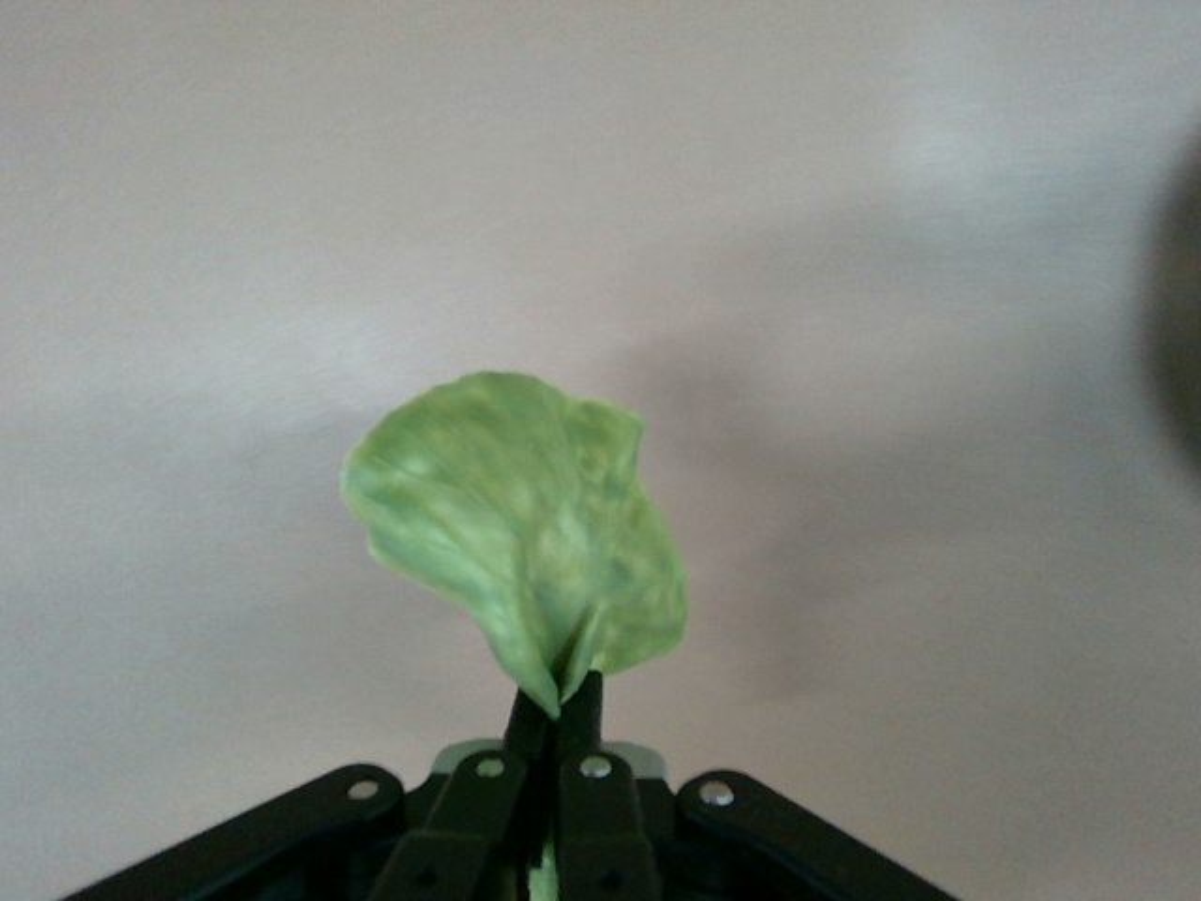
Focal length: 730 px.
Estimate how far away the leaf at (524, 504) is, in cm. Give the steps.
Physical span ~ 7.2 cm
Endpoints: (411, 400), (676, 643)
Span in pixels = sqrt((676 - 411)**2 + (643 - 400)**2) = 360 px
Distance = focal length * physical span / span in pixels = 730 * 7.2 / 360 = 14.6 cm
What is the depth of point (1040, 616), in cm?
25.3
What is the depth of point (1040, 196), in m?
0.23
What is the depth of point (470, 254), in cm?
23.8
